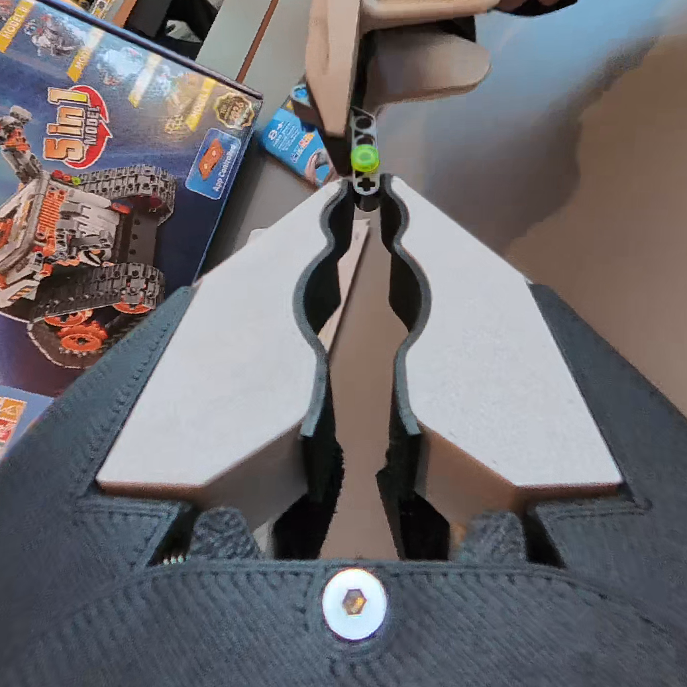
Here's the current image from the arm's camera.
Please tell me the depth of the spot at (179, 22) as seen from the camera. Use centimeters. Close to 201.5 cm.
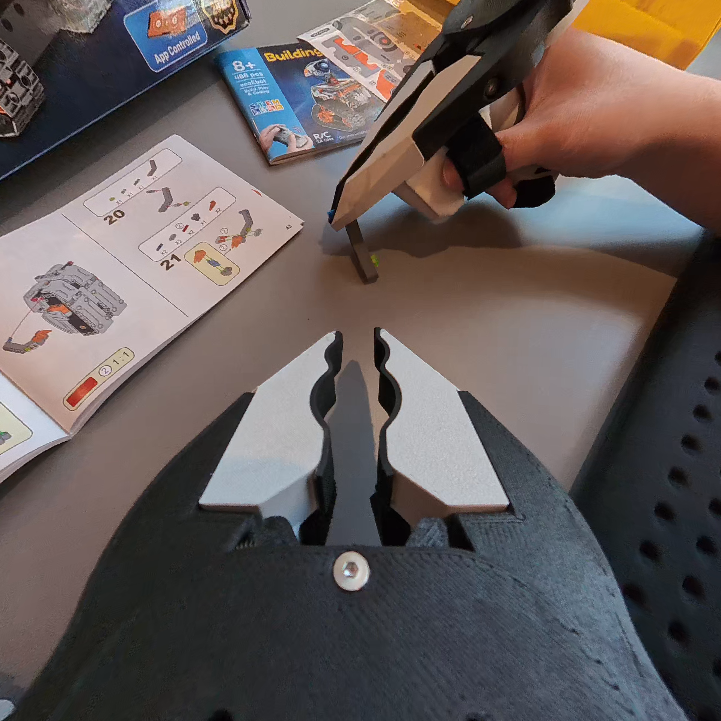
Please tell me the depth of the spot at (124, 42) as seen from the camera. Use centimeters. Close to 19.3 cm.
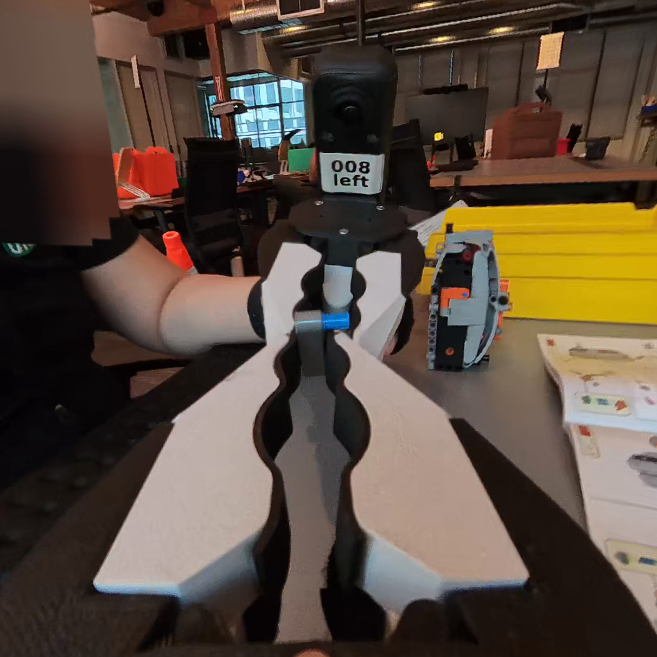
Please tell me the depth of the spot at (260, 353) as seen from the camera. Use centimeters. Close to 11.8 cm.
